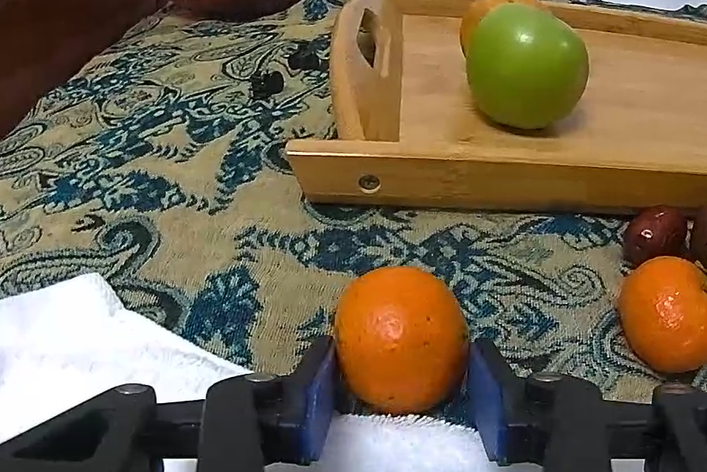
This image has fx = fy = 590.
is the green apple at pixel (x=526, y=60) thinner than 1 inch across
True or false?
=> False
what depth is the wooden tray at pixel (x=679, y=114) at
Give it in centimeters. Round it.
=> Roughly 32 centimeters from the viewpoint.
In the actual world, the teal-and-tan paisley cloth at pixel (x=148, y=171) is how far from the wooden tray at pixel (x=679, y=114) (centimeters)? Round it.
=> I'd say 29 centimeters.
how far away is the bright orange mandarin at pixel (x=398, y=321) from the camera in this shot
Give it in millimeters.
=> The depth is 140 millimeters.
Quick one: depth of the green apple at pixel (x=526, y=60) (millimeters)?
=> The depth is 257 millimeters.
